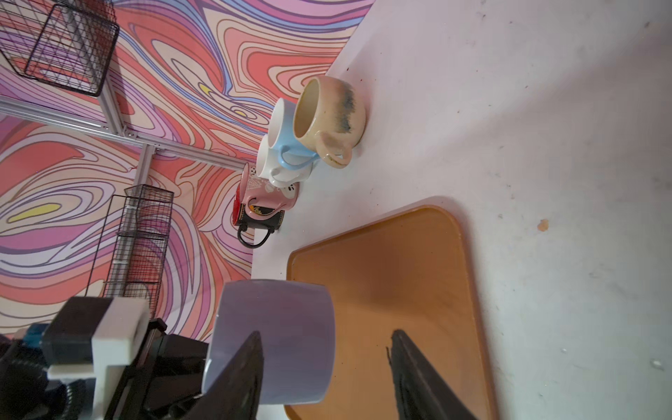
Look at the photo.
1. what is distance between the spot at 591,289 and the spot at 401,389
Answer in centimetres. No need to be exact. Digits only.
14
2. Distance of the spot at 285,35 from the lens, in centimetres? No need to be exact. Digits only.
48
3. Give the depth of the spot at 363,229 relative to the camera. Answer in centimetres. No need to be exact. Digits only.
32
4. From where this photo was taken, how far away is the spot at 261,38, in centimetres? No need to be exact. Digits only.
49
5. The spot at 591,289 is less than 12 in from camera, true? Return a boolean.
true
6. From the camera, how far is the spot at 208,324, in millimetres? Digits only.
772
